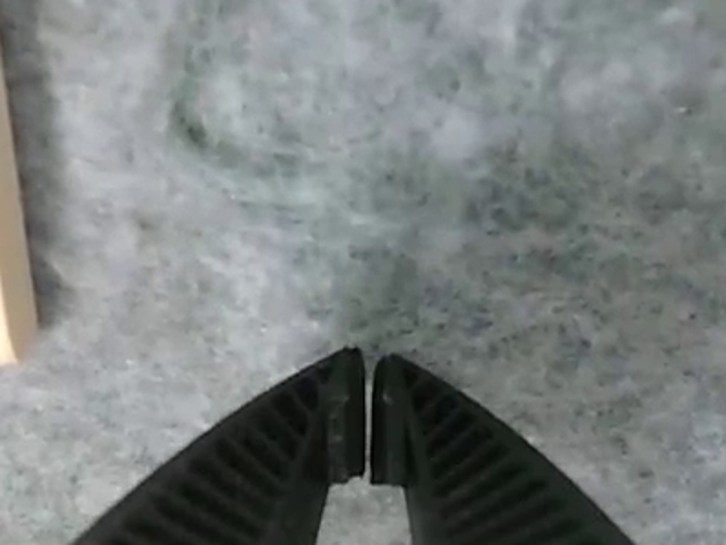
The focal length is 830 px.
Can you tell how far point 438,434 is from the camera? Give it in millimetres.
It's roughly 108 mm from the lens.
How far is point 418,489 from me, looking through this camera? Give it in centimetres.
Its depth is about 10.1 cm.
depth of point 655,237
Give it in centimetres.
Point 655,237 sits about 11.9 cm away.
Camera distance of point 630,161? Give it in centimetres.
About 11.5 cm from the camera.
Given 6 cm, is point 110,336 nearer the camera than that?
no
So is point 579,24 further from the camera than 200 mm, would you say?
no
